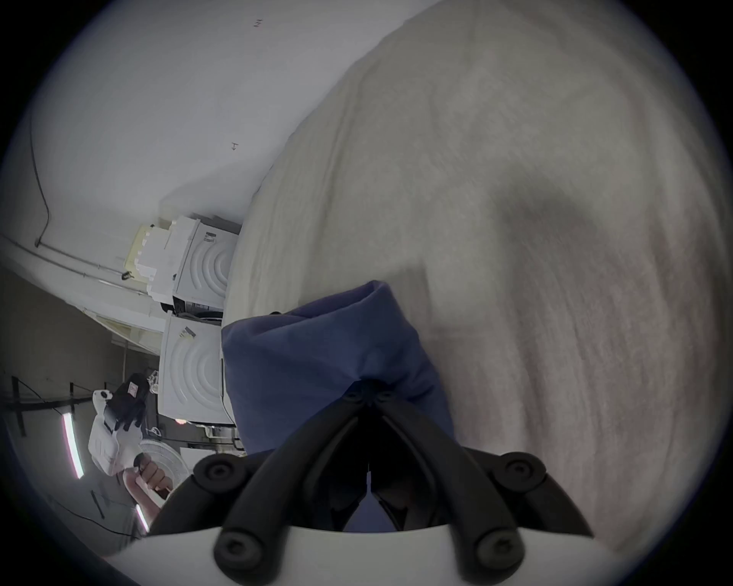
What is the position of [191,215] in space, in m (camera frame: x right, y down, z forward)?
(-1.330, -0.591, 1.222)

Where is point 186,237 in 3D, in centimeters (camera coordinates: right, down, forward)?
(-120.6, -37.0, 109.1)

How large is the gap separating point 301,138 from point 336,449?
2.384 ft

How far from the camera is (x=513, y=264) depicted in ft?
0.268

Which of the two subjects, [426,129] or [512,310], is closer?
[512,310]

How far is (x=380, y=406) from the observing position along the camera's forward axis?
0.264ft

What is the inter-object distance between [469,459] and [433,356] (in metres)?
0.060

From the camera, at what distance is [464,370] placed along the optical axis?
9.0cm

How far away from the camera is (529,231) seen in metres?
0.077

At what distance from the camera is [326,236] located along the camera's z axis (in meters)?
0.210

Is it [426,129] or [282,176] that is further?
[282,176]

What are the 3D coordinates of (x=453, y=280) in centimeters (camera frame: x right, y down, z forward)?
(4.4, -0.6, 10.4)

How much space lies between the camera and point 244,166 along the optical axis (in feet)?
3.201

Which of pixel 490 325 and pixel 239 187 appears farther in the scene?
pixel 239 187

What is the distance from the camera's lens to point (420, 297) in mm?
117

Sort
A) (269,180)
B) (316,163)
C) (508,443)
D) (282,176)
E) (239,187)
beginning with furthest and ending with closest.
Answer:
(239,187)
(269,180)
(282,176)
(316,163)
(508,443)

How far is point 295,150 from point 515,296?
0.672 meters

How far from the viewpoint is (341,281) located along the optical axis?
17.3 cm

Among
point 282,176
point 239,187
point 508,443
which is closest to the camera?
point 508,443

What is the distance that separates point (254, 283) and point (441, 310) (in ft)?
1.421

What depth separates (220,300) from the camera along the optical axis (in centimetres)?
112.5

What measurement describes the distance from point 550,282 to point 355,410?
3.79 inches

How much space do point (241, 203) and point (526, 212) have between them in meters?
1.580
